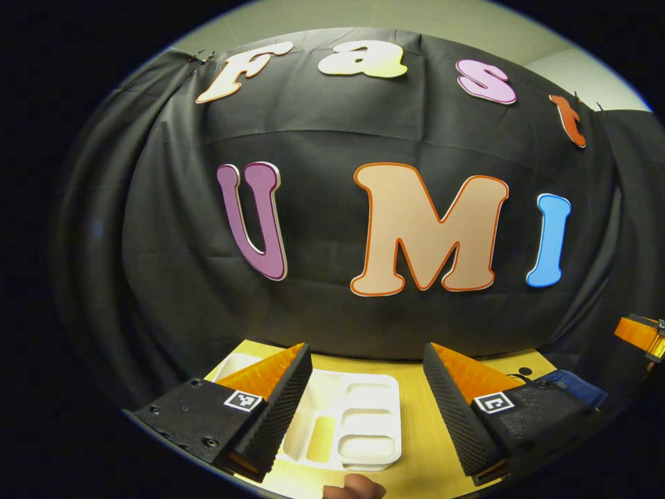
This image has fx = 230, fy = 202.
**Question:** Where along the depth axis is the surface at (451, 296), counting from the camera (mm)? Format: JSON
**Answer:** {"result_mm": 417}

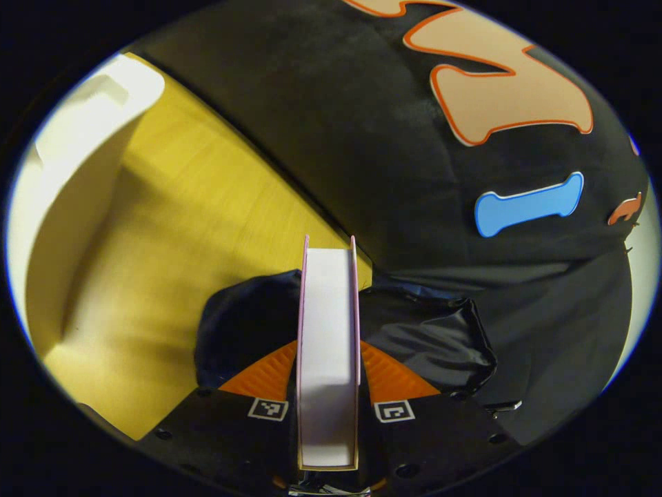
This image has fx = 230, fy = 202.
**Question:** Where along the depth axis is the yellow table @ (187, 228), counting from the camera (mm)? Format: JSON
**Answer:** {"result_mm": 244}

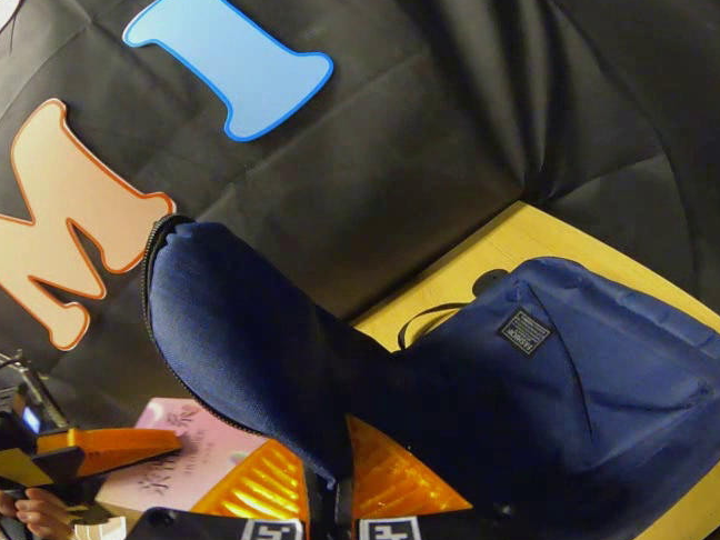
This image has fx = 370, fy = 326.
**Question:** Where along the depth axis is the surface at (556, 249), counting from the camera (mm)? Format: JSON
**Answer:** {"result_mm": 401}

